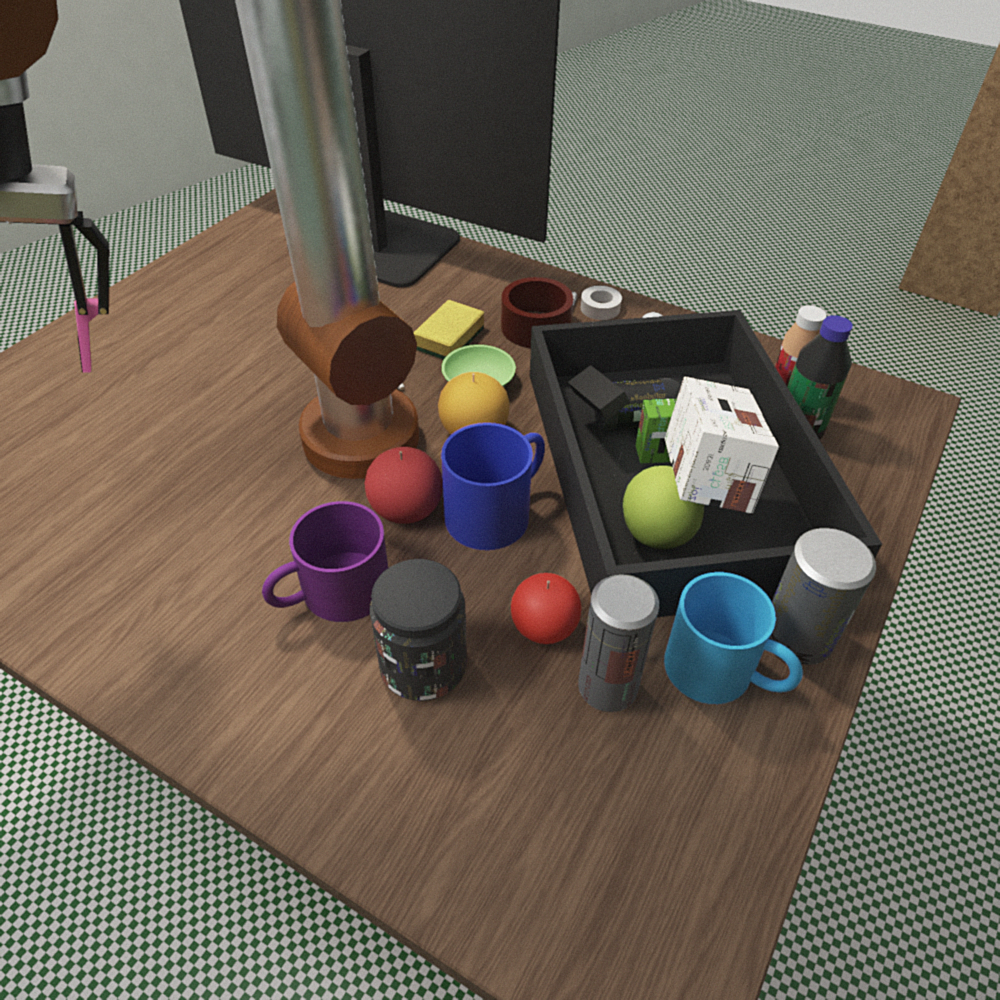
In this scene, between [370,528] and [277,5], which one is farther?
[370,528]

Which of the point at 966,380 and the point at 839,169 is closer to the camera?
the point at 966,380

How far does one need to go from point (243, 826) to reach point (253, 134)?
0.988m

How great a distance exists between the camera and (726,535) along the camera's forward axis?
0.877 metres

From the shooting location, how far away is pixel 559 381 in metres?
1.047

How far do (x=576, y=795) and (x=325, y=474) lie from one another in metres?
0.447

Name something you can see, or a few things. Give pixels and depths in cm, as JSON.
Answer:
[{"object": "mug", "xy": [333, 548], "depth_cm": 84.3}]

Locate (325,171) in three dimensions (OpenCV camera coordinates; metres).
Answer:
(-0.145, -0.273, 0.701)

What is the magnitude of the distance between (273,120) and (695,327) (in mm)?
559

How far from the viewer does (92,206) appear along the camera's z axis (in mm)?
2869

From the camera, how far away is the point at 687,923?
2.036ft

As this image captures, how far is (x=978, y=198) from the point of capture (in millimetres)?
2387

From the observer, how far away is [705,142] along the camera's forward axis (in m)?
3.382

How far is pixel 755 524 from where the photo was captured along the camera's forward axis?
88.8 centimetres

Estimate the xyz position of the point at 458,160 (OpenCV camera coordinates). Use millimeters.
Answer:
(-54, -444, 1101)

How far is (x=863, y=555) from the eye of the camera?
2.315 ft

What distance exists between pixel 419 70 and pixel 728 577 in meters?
0.737
